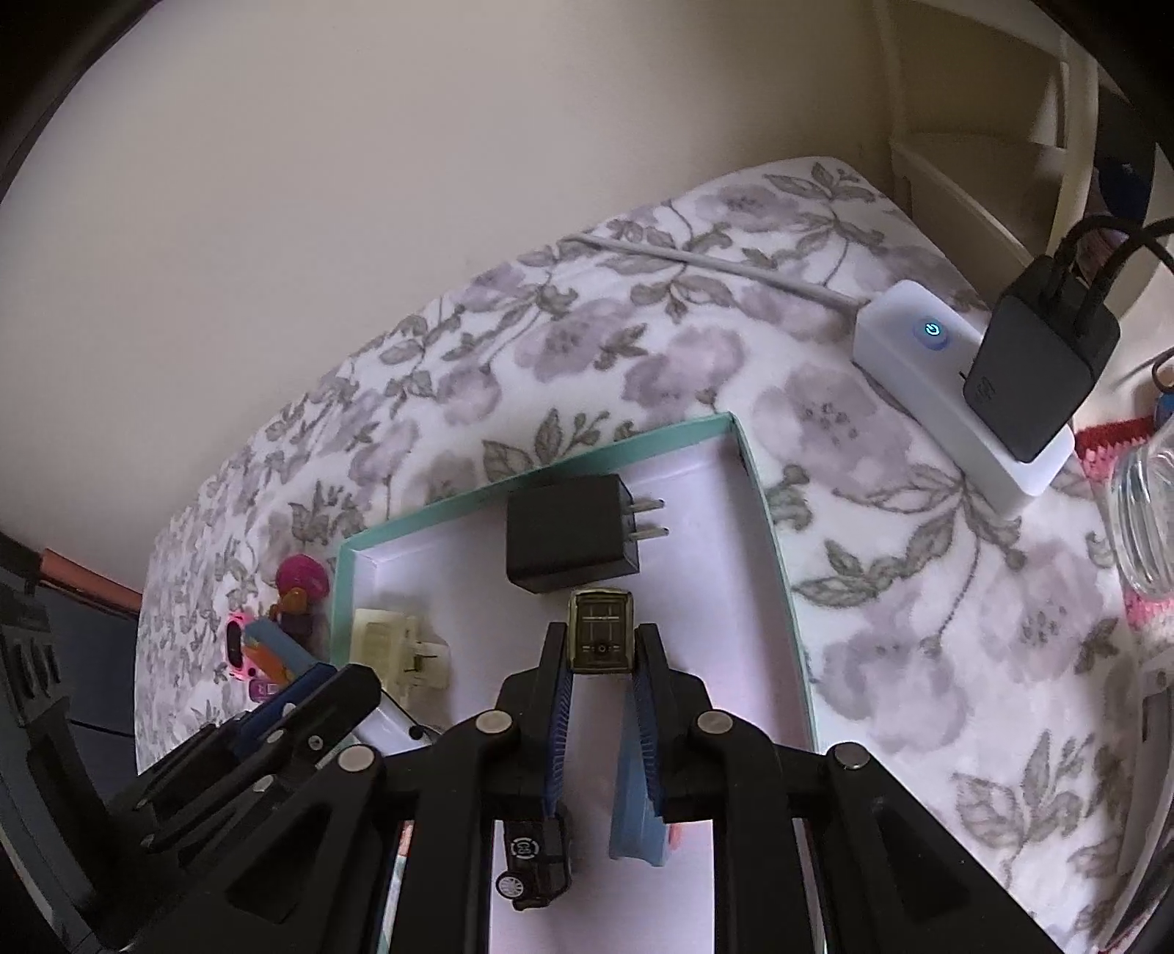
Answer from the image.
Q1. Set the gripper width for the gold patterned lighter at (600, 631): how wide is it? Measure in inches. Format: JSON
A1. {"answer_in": 0.7}

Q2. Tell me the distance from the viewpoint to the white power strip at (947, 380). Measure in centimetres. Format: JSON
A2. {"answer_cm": 14.0}

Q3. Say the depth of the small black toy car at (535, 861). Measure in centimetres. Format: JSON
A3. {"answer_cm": 13.6}

